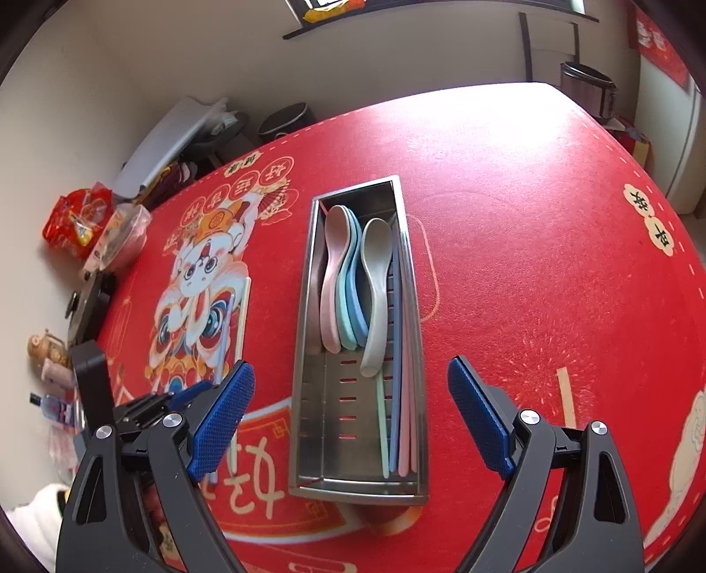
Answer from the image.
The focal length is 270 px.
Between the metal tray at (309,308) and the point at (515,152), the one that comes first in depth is the metal tray at (309,308).
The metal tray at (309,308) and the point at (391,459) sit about 13.7 cm from each other.
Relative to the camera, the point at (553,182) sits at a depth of 23.3 cm.
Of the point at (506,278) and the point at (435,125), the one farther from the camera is the point at (435,125).
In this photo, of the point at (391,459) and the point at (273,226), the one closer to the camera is the point at (391,459).
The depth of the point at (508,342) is 18.7 cm.
